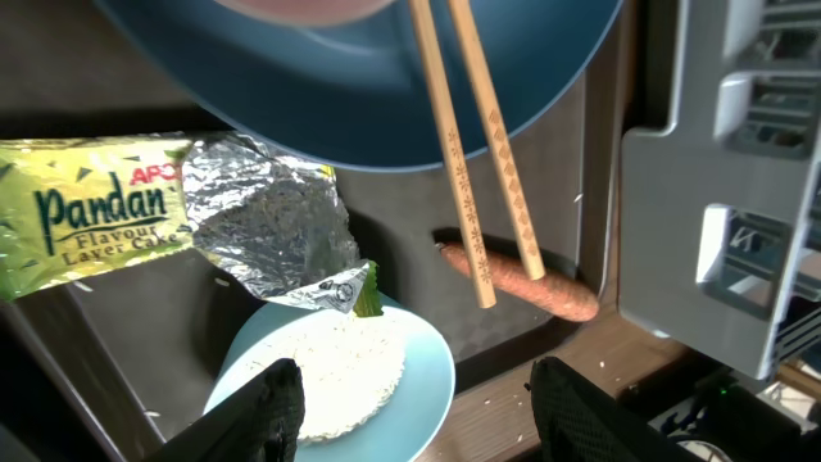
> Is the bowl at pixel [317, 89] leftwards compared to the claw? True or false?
True
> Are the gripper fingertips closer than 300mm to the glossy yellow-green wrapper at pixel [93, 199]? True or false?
True
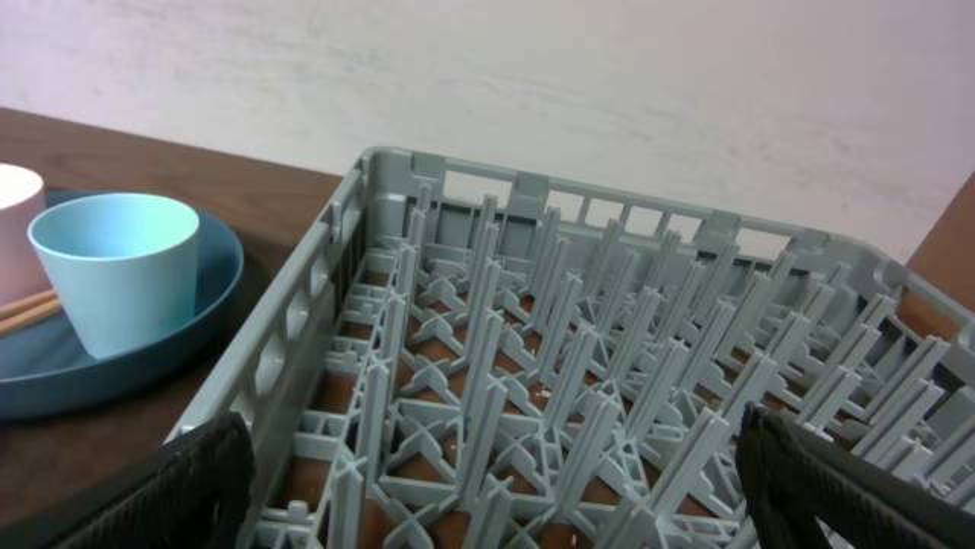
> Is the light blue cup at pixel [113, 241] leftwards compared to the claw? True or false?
True
